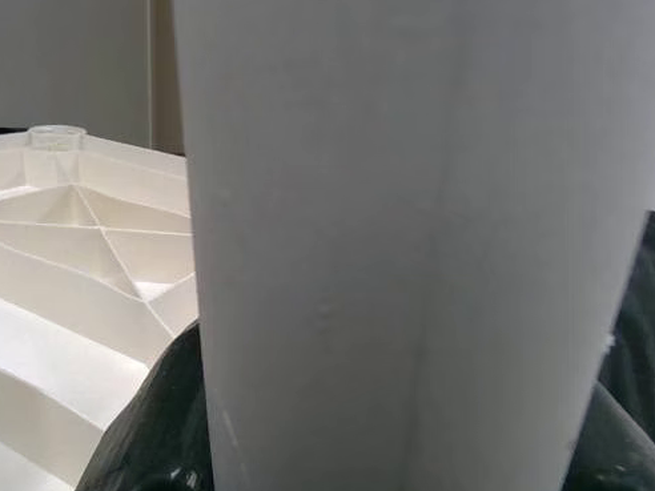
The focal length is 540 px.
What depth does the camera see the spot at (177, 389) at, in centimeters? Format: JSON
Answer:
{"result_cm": 6.4}
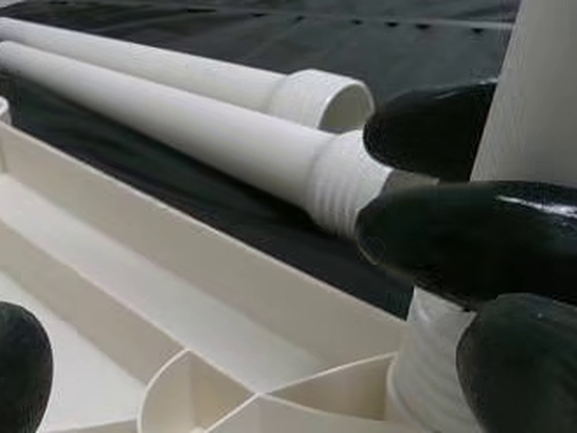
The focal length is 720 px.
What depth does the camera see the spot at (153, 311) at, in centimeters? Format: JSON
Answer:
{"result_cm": 28.3}
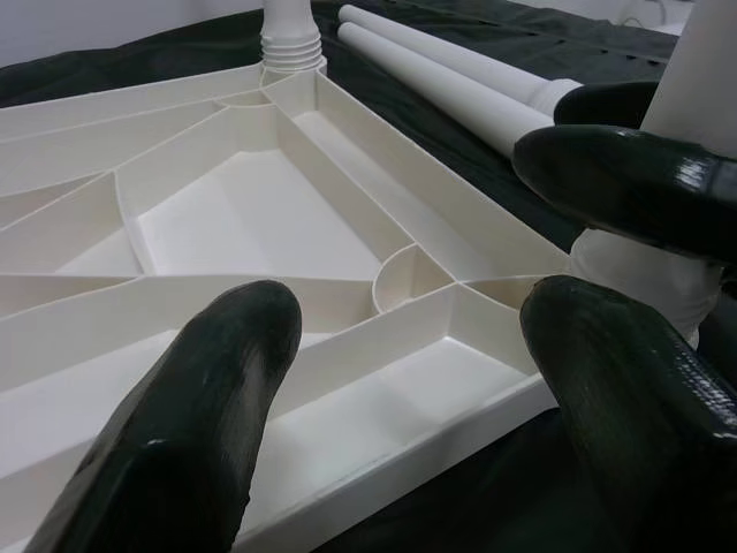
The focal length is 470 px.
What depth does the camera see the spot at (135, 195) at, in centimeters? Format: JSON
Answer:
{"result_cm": 26.6}
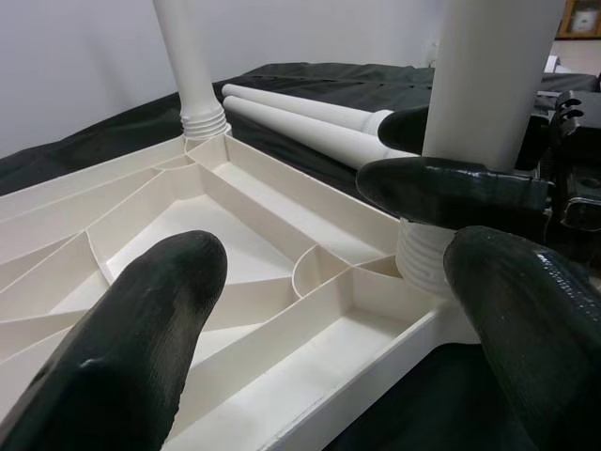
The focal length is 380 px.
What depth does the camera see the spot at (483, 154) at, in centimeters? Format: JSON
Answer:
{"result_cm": 14.2}
